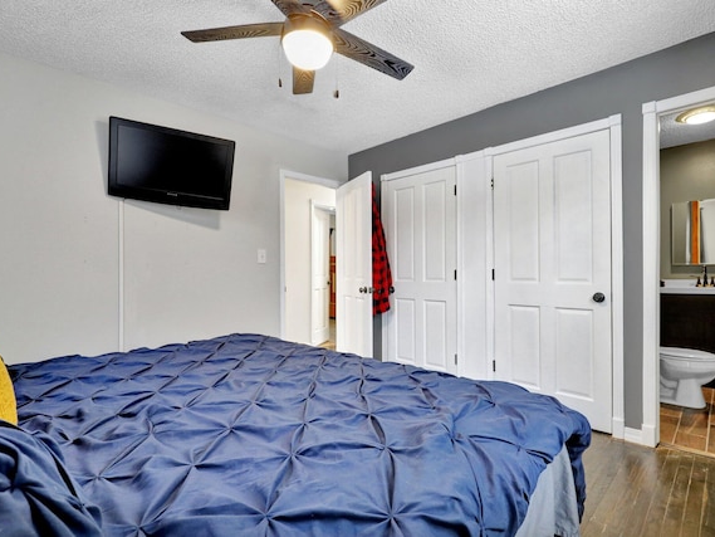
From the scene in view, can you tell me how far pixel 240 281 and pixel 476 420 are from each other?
2590 millimetres

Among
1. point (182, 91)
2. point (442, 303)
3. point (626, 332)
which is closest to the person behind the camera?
point (626, 332)

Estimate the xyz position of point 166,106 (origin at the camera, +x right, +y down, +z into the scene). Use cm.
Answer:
(-146, -124, 283)

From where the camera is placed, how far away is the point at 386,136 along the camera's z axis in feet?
11.7

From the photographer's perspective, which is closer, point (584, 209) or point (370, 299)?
point (584, 209)

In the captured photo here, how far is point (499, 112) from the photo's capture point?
2849 mm

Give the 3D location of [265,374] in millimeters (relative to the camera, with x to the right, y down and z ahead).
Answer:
(-376, 435, 1515)

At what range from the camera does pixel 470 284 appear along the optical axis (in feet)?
9.92

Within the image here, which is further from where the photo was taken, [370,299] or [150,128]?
[370,299]

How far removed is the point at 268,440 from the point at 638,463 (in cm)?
218

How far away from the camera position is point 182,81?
8.33ft

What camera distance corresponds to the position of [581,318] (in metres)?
2.44

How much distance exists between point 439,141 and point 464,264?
1.14 metres

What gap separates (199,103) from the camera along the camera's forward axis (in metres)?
2.88

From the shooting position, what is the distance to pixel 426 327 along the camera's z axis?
3371 millimetres

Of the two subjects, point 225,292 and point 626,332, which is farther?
point 225,292

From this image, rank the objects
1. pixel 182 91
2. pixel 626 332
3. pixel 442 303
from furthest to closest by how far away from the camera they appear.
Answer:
pixel 442 303
pixel 182 91
pixel 626 332

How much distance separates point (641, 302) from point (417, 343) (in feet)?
5.84

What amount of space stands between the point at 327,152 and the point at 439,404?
3.27m

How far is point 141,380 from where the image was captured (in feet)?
4.67

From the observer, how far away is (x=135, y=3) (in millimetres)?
1815

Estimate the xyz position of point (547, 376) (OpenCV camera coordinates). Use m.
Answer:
(1.37, 0.78, 2.60)

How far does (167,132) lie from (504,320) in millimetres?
2856
